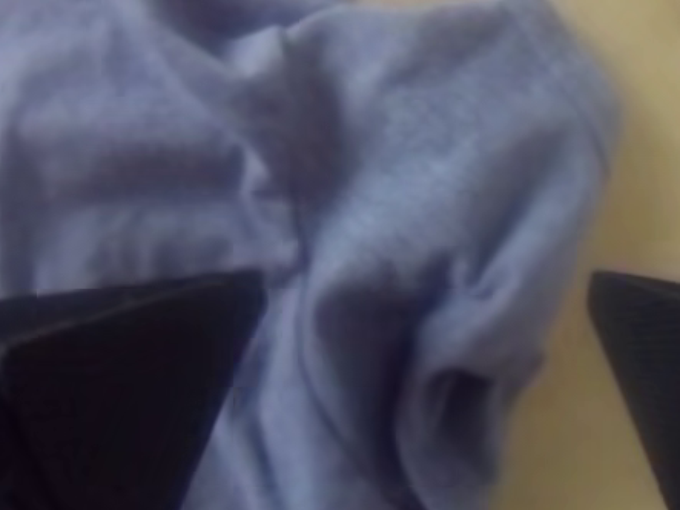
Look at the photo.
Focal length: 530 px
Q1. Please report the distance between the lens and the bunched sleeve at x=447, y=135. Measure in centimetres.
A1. Roughly 12.3 centimetres.

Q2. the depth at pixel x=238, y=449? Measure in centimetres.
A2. Roughly 14.1 centimetres.

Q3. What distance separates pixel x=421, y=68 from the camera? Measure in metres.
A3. Its depth is about 0.122 metres.

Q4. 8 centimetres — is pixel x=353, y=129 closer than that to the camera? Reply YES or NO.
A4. NO.

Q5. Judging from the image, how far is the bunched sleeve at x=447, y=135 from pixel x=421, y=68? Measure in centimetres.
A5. Looks like 1.8 centimetres.

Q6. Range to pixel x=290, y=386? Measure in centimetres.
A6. Somewhere near 13.8 centimetres.

